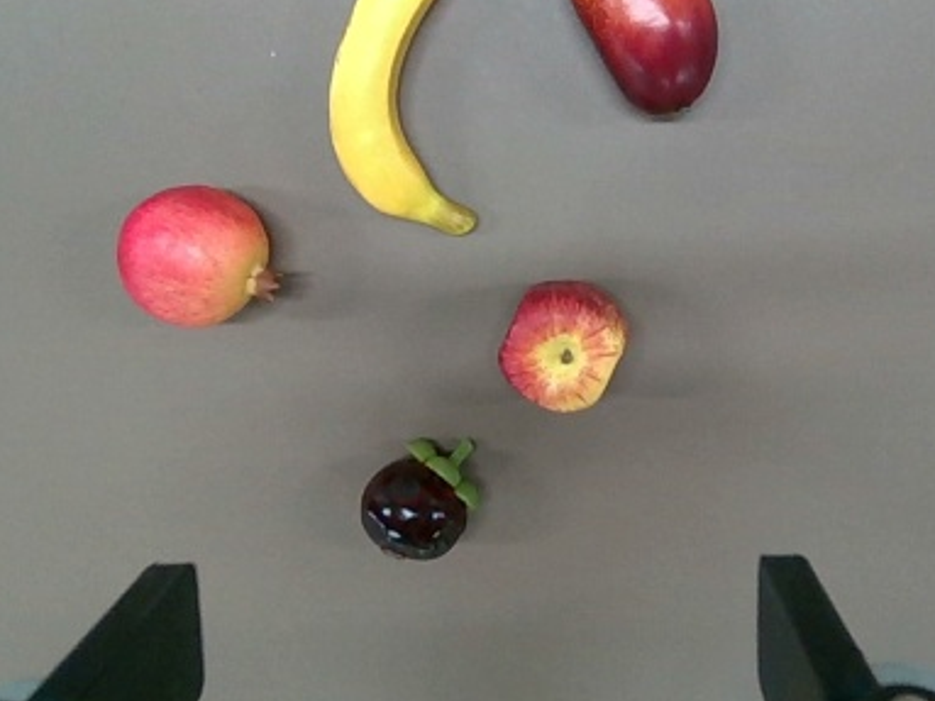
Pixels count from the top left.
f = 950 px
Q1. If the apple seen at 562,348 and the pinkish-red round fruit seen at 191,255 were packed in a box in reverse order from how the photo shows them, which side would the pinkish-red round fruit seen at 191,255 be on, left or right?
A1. right

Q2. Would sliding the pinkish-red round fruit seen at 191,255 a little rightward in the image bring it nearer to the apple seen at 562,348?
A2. yes

